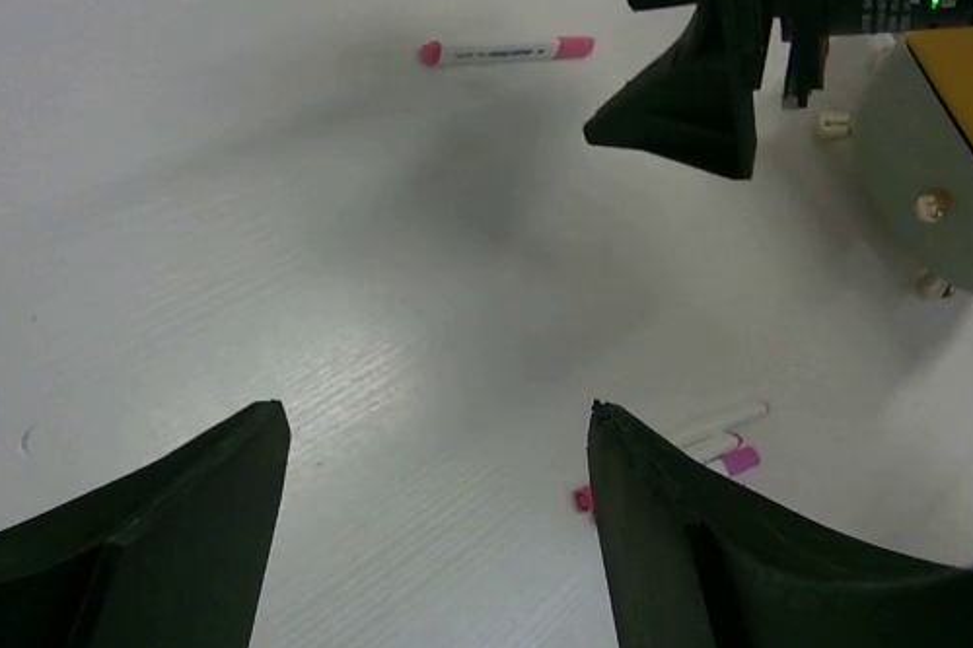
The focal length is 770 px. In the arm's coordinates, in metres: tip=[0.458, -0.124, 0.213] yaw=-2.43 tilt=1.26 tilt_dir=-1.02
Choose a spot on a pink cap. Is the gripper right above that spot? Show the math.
Pink cap: at (571, 47)
Going straight down, the gripper lands at: (242, 520)
Gap right in the picture ≈ 0.171 m
Gap up in the picture ≈ 0.291 m
Picture right, in the arm's axes = (cos(yaw), sin(yaw)) = (cos(-2.43), sin(-2.43)) = (-0.757, -0.653)
Picture up, in the arm's axes = (-sin(yaw), cos(yaw)) = (0.653, -0.757)
Move = gap right × picture right + gap up × picture up = 0.171 × (-0.757, -0.653) + 0.291 × (0.653, -0.757) = (0.061, -0.332) m
New position = tip + move = (0.458, -0.124) + (0.061, -0.332) = (0.519, -0.456) m
Distance to move = √(0.061² + (-0.332)²) = 0.338 m
Lined up (within 0.02 m)? 0.338 ≥ 0.02, so no
